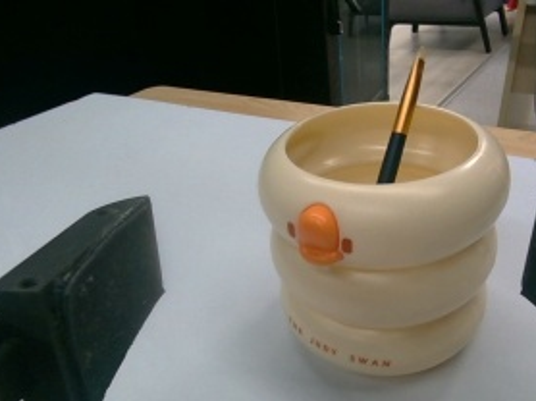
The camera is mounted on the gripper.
[request] The cream holder: how wide, in metres? Leave out the unit.
[reply] 0.098
